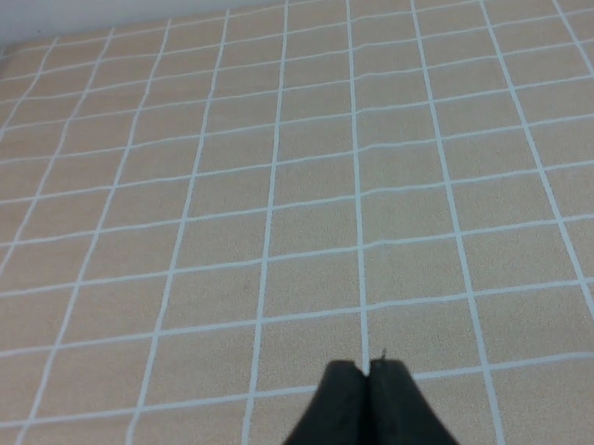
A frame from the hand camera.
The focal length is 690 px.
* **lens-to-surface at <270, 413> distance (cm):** 27.4
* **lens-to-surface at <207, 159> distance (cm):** 41.6
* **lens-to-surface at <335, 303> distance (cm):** 31.0
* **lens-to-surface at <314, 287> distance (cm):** 32.0
